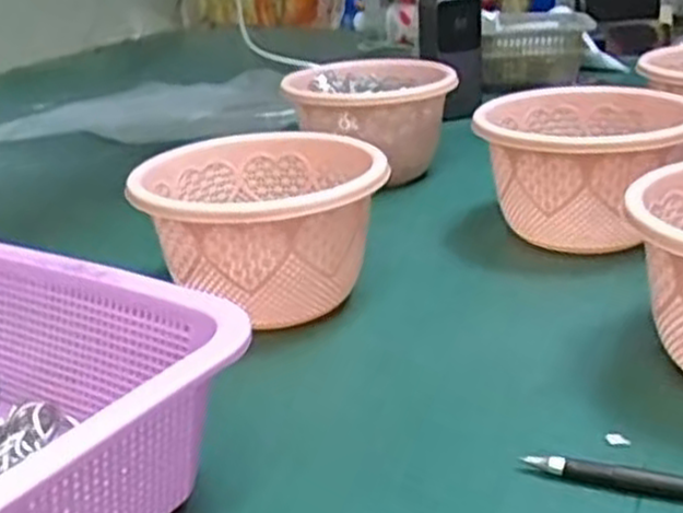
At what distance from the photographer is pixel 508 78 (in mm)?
1009

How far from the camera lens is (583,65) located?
3.426ft

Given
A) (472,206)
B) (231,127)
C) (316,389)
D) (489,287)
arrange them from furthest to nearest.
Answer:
(231,127) → (472,206) → (489,287) → (316,389)

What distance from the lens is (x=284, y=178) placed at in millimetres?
565

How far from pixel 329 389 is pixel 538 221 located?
0.652 feet

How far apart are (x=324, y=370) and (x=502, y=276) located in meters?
0.14

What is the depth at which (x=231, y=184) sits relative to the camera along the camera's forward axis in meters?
0.56

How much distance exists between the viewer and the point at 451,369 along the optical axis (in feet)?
1.44

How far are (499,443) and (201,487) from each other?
5.26 inches

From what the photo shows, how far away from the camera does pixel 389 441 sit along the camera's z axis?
394 millimetres

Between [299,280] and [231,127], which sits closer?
[299,280]

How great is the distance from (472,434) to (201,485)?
0.406 ft

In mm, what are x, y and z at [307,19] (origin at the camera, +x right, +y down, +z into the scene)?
(-97, -680, 2472)

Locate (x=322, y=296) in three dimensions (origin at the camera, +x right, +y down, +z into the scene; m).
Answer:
(-0.010, 0.023, 0.486)

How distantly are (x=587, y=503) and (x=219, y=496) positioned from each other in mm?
155

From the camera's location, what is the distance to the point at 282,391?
1.445 feet

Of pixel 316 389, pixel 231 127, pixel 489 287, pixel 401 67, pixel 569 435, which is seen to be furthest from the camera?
pixel 231 127

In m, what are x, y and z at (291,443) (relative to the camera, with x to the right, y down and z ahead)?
(-0.023, 0.087, 0.400)

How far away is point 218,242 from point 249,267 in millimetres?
21

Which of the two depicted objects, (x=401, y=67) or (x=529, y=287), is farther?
(x=401, y=67)

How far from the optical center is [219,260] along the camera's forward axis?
462mm

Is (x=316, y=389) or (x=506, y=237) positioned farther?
(x=506, y=237)

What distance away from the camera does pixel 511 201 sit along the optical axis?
56.7 cm
